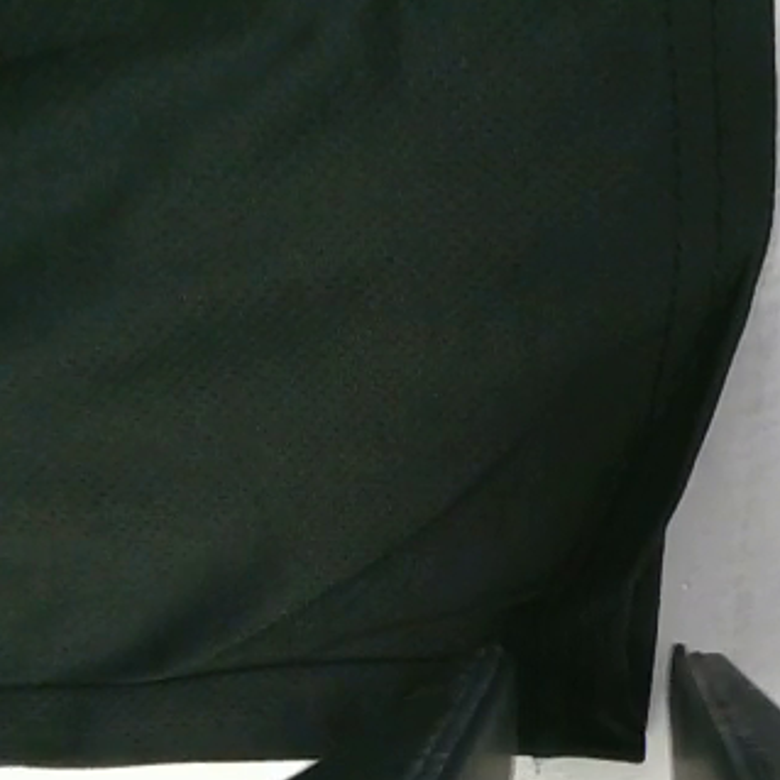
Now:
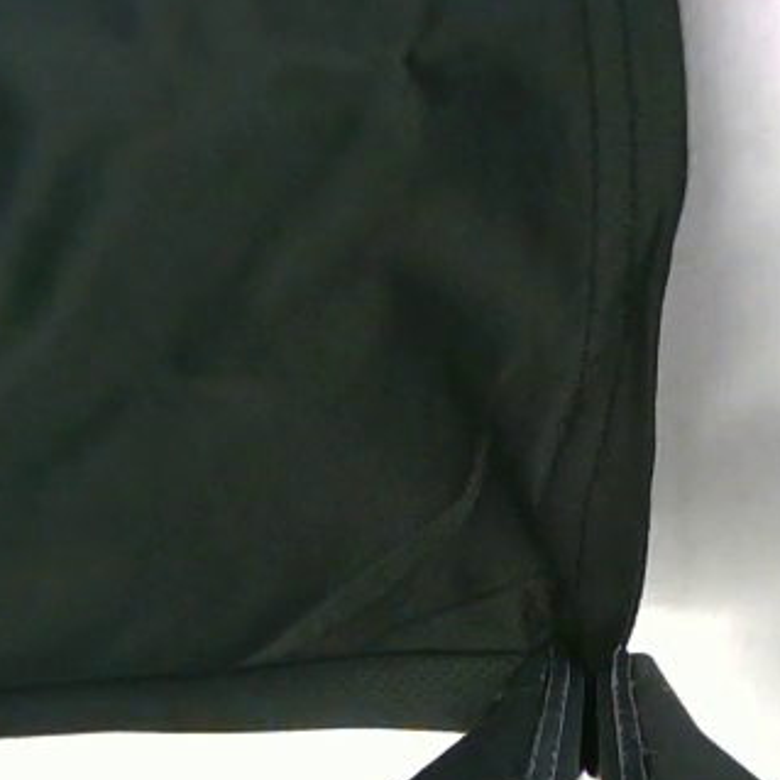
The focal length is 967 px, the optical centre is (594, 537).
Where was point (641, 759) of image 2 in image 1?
on the gripper
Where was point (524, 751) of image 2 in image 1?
on the gripper
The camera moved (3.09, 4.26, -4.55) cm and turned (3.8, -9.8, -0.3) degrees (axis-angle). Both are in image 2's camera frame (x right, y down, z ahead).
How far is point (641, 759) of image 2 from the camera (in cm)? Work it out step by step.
Same point in image 1: it moves with the camera, so can't triangulate
Estimated depth ≈ 9.4 cm
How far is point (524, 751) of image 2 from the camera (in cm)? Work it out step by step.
Same point in image 1: it moves with the camera, so can't triangulate
Estimated depth ≈ 9.7 cm
